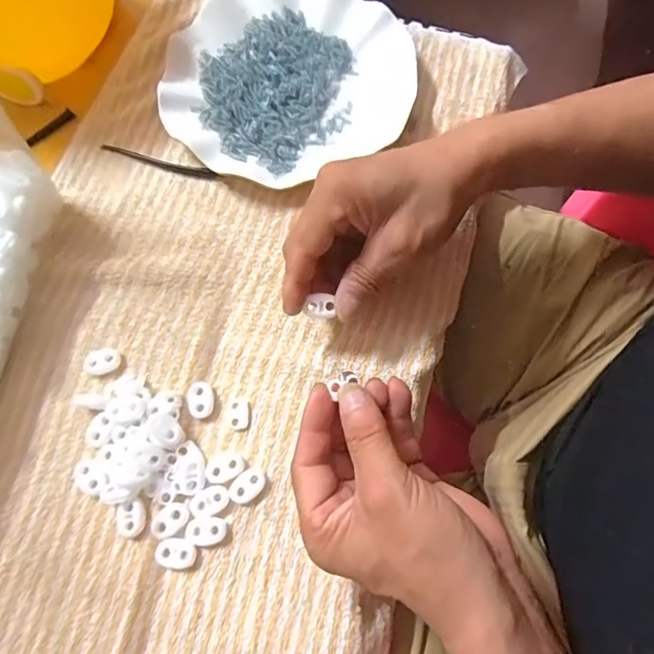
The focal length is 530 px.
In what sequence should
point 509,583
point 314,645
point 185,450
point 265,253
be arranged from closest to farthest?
point 509,583
point 314,645
point 185,450
point 265,253

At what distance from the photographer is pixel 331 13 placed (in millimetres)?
411

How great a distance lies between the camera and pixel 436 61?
409mm

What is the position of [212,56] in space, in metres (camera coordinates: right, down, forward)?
(-0.085, -0.207, 0.405)

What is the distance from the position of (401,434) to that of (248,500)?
99 mm

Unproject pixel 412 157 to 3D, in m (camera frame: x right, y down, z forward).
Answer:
(0.049, -0.096, 0.289)

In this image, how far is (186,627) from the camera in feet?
1.01

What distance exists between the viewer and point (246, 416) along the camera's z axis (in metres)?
0.34

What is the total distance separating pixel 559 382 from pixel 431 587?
0.728 feet

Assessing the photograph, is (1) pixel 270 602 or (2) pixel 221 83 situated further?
(2) pixel 221 83

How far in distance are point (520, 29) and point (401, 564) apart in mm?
1305

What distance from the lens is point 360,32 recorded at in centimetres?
40.5

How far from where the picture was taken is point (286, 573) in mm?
311

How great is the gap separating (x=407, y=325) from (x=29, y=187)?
0.25m

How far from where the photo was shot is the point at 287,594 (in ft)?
1.01

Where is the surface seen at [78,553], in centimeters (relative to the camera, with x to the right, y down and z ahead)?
(-14.2, 13.1, 32.6)

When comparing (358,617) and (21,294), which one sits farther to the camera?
(21,294)

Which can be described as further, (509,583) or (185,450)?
(185,450)

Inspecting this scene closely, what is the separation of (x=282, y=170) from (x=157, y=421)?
0.18 meters

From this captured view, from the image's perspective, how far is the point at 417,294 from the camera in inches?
14.23

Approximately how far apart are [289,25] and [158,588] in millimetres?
403

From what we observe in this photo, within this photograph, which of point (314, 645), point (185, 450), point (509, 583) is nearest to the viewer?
point (509, 583)

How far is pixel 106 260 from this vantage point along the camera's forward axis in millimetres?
375
